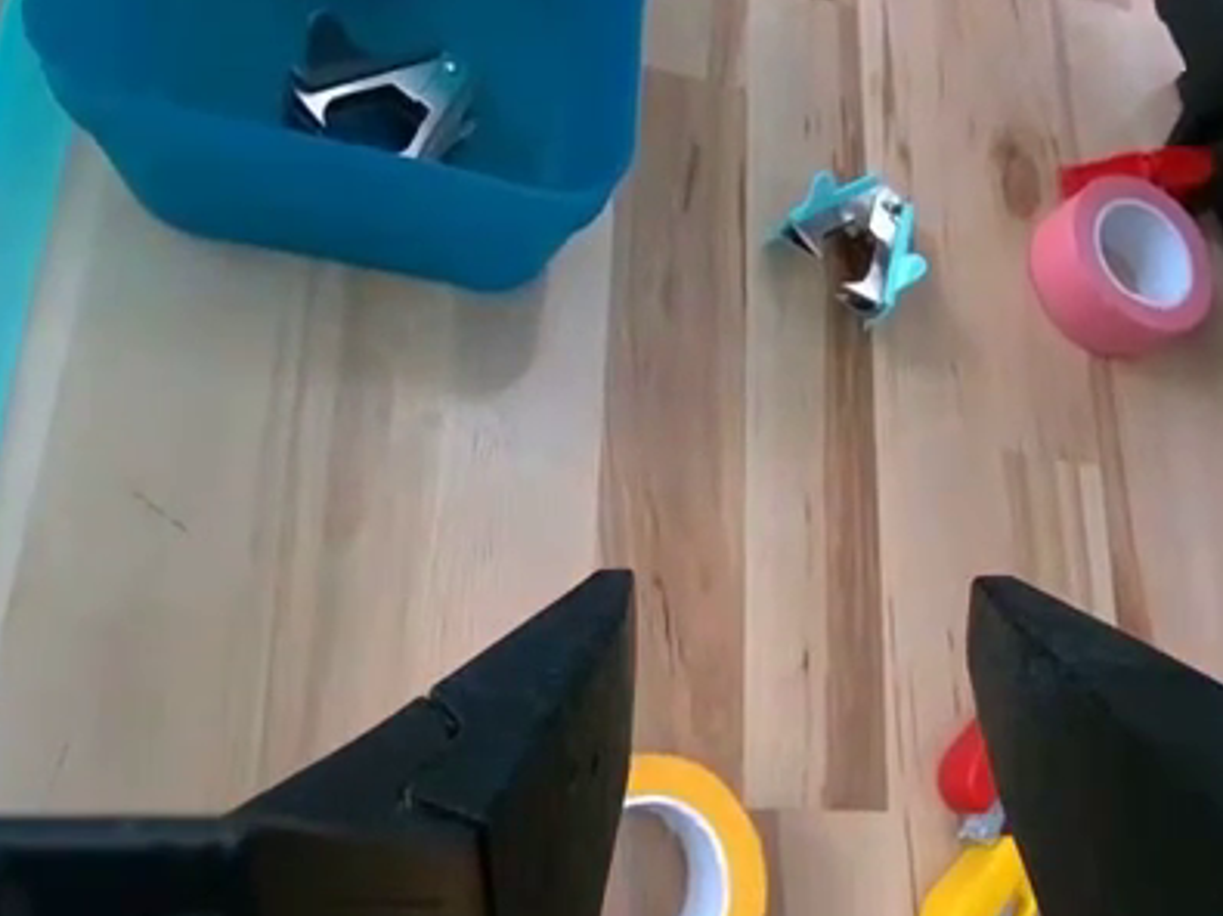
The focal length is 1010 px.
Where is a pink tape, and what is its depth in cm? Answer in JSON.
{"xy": [1119, 242], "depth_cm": 35.9}
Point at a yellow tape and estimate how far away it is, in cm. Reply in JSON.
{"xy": [732, 855], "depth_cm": 24.0}
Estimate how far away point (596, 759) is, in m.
0.083
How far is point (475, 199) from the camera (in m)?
0.227
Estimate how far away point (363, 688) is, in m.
0.246
